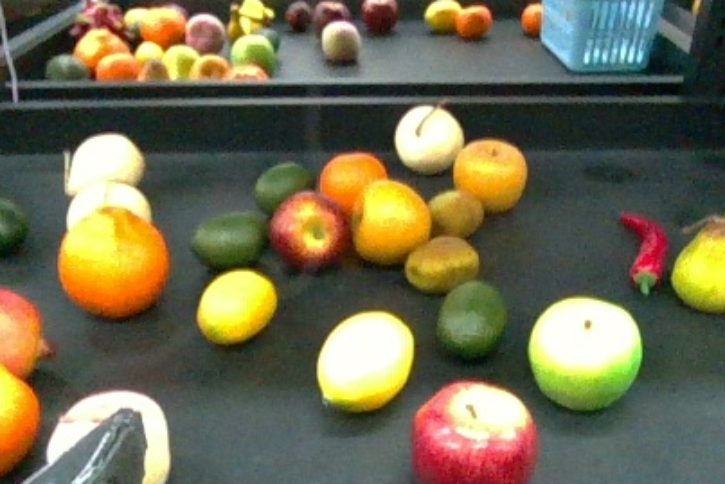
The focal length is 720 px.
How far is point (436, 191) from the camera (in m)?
0.926
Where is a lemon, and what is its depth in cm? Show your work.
Pixel: (366, 353)
Edges: (365, 312), (365, 411)
Size in the image = 411 − 312 = 99 px
Real size ≈ 8.3 cm
Distance = focal length × real size / size in the image = 720 × 8.3 / 99 = 60.4 cm
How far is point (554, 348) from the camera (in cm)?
55.3
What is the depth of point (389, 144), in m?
1.040
